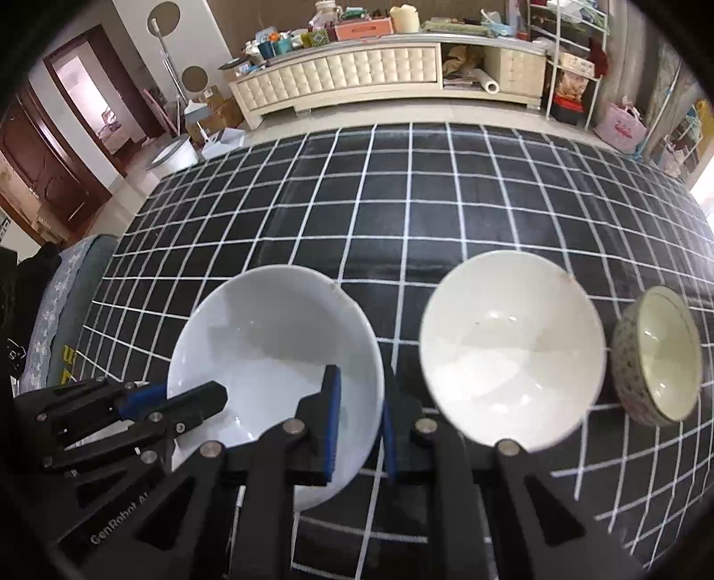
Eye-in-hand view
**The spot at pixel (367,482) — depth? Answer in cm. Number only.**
15.1

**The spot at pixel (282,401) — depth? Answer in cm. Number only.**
13.9

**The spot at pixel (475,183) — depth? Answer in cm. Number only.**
24.6

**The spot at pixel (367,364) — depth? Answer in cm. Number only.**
10.6

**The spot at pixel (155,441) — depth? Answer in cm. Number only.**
7.8

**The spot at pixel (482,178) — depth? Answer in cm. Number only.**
24.8

